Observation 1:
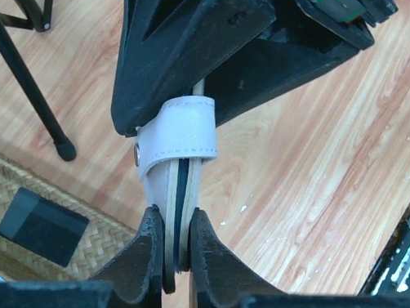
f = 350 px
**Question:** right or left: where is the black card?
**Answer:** left

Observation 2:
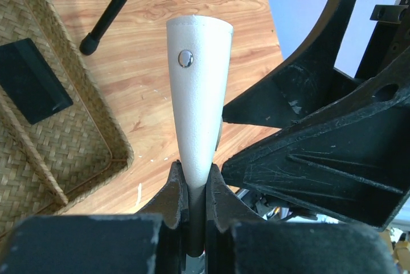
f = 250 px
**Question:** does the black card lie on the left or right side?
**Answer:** left

